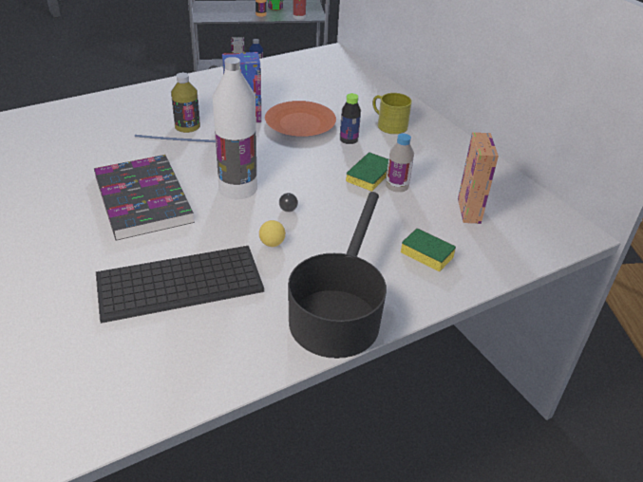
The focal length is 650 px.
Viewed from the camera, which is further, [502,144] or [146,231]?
[502,144]

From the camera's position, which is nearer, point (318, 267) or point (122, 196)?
point (318, 267)

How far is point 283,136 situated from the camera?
1.673 m

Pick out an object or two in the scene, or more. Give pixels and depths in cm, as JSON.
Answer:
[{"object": "pot", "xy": [337, 298], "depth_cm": 122.6}, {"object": "sponge", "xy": [427, 250], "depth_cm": 130.3}, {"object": "box", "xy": [477, 177], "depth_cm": 134.9}]

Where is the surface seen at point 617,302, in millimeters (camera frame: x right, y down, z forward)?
(962, 199, 2147)

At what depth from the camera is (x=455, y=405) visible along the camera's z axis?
5.945 feet

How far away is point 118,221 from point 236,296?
1.050 feet

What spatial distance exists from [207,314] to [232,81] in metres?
0.468

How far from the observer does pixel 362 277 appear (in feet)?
3.930

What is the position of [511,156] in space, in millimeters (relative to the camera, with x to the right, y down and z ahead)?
(463, -208, 1603)

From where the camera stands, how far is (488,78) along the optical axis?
1591 millimetres

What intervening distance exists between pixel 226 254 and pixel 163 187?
0.263 meters

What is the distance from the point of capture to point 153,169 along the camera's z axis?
4.876 ft

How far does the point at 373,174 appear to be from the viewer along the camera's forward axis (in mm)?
1510

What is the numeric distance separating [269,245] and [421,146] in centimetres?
55.8

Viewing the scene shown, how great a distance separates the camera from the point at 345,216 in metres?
1.425

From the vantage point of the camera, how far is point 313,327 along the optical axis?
1081 millimetres
